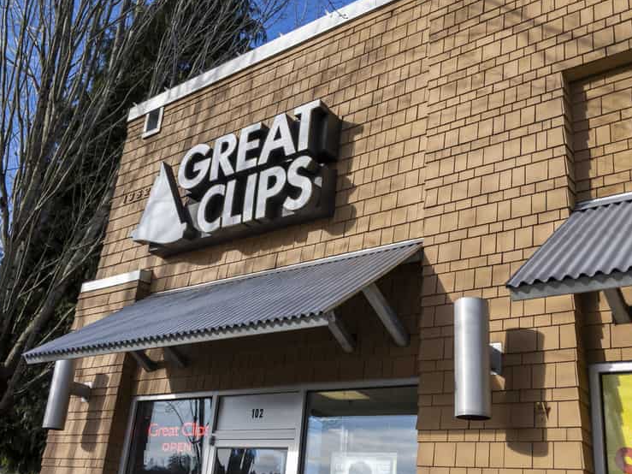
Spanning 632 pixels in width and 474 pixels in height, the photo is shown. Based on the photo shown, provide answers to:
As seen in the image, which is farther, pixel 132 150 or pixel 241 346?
pixel 132 150

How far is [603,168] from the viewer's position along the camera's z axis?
17.7 ft

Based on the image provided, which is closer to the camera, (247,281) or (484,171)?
(484,171)

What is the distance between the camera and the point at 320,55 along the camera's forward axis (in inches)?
321

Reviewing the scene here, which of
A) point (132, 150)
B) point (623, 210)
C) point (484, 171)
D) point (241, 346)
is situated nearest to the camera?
point (623, 210)

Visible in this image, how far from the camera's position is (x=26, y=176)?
36.2ft

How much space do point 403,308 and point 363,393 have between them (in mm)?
851

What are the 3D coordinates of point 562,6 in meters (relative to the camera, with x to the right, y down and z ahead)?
(2.10, -1.97, 5.94)

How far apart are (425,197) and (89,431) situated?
16.5 feet

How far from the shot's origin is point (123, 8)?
1234 cm

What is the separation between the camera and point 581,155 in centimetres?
555

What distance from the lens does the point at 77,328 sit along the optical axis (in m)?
9.22

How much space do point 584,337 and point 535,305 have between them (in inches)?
15.7

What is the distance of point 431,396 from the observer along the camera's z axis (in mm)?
5350

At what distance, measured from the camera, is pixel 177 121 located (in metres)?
9.60

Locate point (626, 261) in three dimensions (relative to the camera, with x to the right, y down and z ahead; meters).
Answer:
(1.79, 0.14, 4.00)

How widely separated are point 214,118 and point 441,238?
4331 millimetres

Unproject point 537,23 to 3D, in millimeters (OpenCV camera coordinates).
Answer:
(1922, -1852, 6040)

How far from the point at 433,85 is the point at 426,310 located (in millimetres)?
2256

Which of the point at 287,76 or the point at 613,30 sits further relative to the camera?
the point at 287,76

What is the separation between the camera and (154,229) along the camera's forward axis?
8677 mm

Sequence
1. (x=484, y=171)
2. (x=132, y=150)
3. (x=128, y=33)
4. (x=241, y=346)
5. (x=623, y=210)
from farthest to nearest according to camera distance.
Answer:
(x=128, y=33) → (x=132, y=150) → (x=241, y=346) → (x=484, y=171) → (x=623, y=210)

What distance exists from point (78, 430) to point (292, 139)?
446 cm
